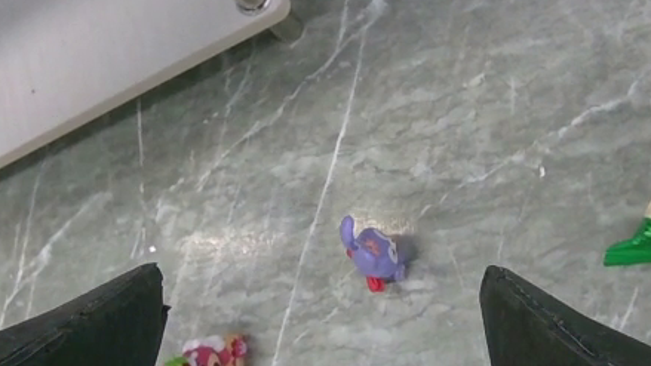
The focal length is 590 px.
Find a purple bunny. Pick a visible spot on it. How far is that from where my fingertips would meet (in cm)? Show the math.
Where the fingertips would meet: pixel (320, 281), depth ≈ 14.9 cm
Purple bunny: pixel (375, 252), depth ≈ 39.0 cm
Ahead = object depth - fingertip depth = 39.0 - 14.9 = 24.1 cm
Right of the fingertips ≈ 2.8 cm
Down from the fingertips ≈ 1.1 cm
Distance = sqrt(ahead^2 + right^2 + down^2) = sqrt(24.1^2 + 2.8^2 + 1.1^2) = 24.3 cm
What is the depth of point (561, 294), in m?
0.401
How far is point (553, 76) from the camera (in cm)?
41.7
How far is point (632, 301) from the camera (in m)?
0.386
